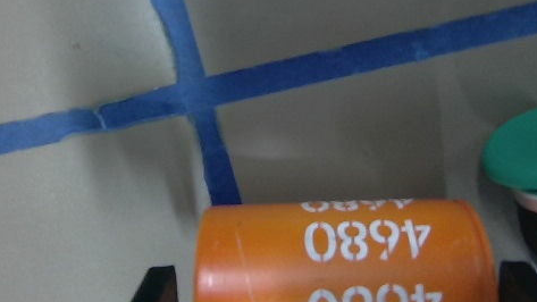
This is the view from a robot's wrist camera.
How far is the fingertip position from the orange cylinder? Answer in a sentence.
The distance separating the orange cylinder from the fingertips is 0.9 inches.
